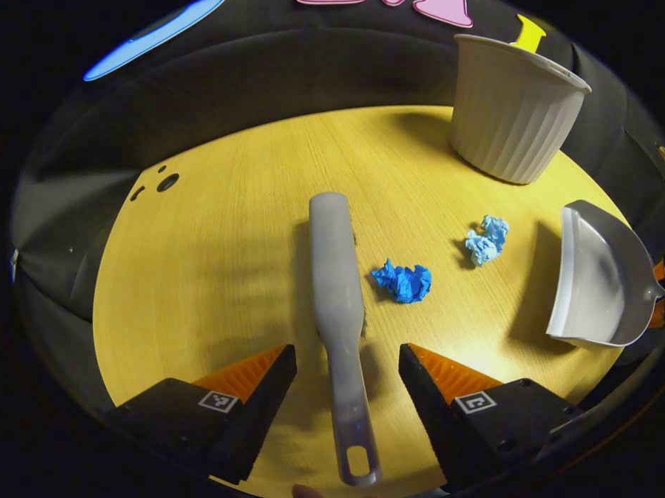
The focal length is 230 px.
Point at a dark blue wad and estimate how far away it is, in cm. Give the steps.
Location: (402, 281)
Edges: (372, 276), (429, 288)
Size in the image = √((429 − 372)² + (288 − 276)²) = 58 px
True size ≈ 5.0 cm
Distance = focal length × true size / size in the image = 230 × 5.0 / 58 = 19.8 cm
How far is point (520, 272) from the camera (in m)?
0.201
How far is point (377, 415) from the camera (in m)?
0.134
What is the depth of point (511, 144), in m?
0.226
